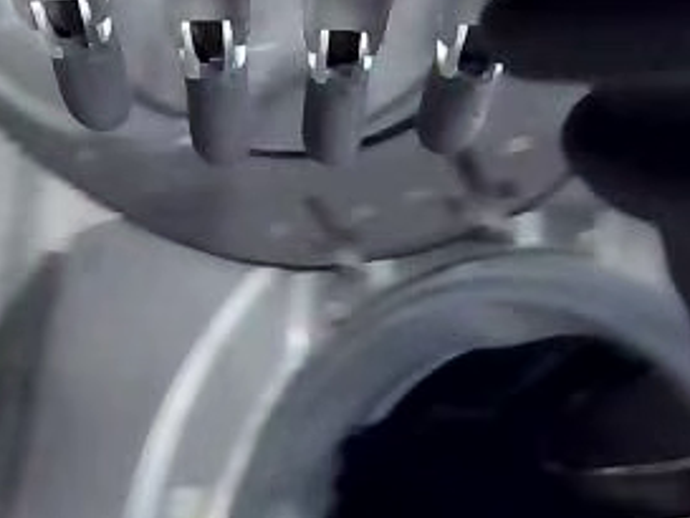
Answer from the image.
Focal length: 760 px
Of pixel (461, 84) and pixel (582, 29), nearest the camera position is pixel (582, 29).
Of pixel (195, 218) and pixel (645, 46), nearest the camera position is pixel (645, 46).
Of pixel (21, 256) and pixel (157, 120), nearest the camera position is pixel (157, 120).
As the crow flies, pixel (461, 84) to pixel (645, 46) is 4.0 inches.
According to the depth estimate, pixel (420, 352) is 17.5 inches from the camera.
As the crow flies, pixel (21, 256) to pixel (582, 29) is 27.8 inches.
